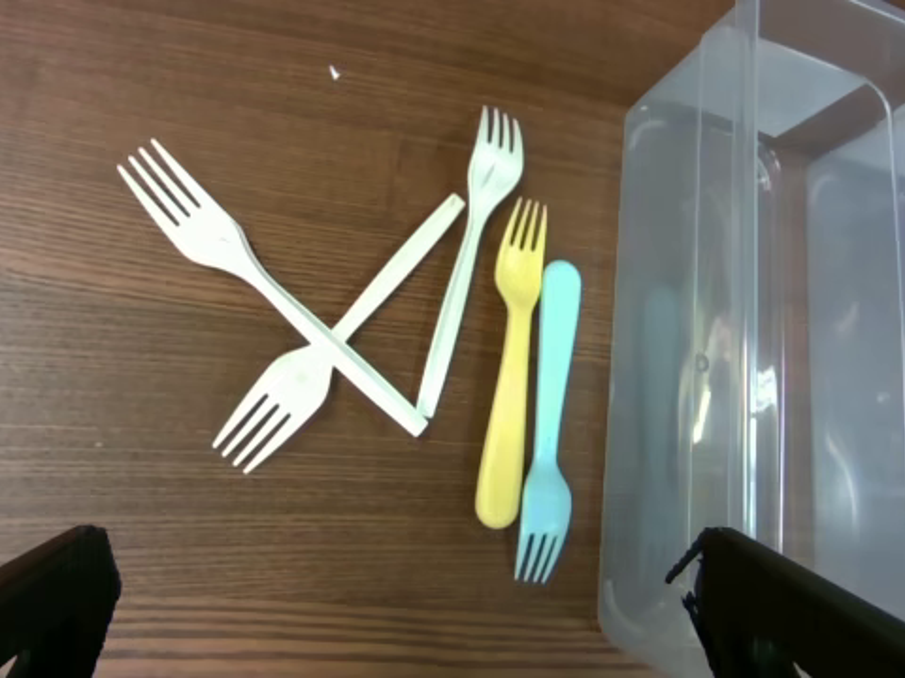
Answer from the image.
Input: Scanning sideways across the image, starting from which edge, left or right, would the white fork at <204, 232> turn up sooner?
Output: Left.
Input: If the robot turns its camera a little to the left, does the white fork at <204, 232> move toward the middle of the view?
Output: Yes.
